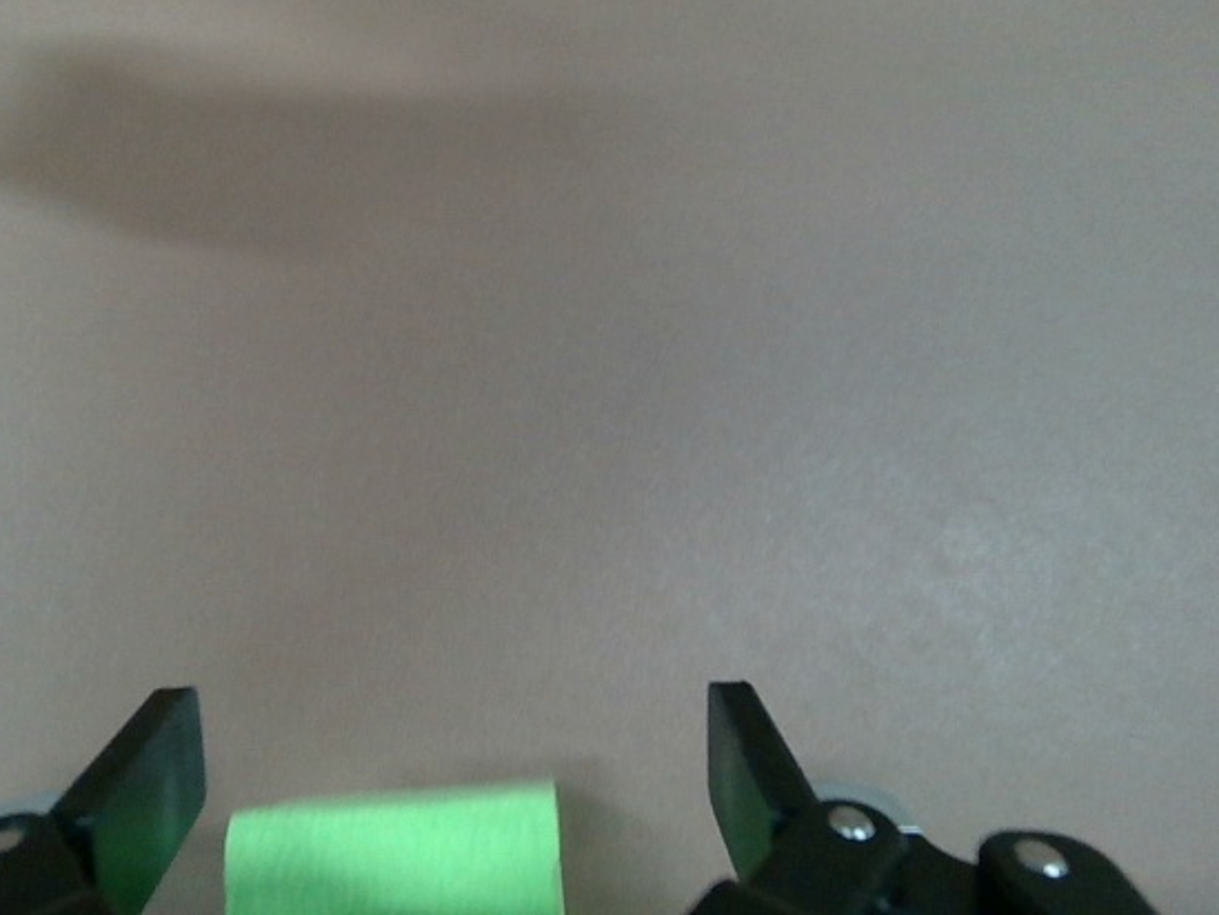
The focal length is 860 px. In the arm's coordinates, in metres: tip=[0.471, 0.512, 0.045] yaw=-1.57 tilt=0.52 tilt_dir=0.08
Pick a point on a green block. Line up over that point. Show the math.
Green block: pixel (442, 849)
Spot straight below the gripper: (478, 709)
Offset right in the picture ~ 0.000 m
Offset up in the picture ~ -0.024 m
Picture right, in the arm's axes = (cos(yaw), sin(yaw)) = (cos(-1.57), sin(-1.57)) = (0.001, -1.000)
Picture up, in the arm's axes = (-sin(yaw), cos(yaw)) = (1.000, 0.001)
Move = offset right * picture right + offset up * picture up = 0.000 * (0.001, -1.000) + (-0.024) * (1.000, 0.001) = (-0.024, 0.000) m
Goal = tip + move = (0.471, 0.512) + (-0.024, 0.000) = (0.447, 0.512) m
Length of the move = sqrt((-0.024)**2 + 0.000**2) = 0.024 m
Lined up before moving (within 0.02 m)? 0.024 >= 0.02, so no
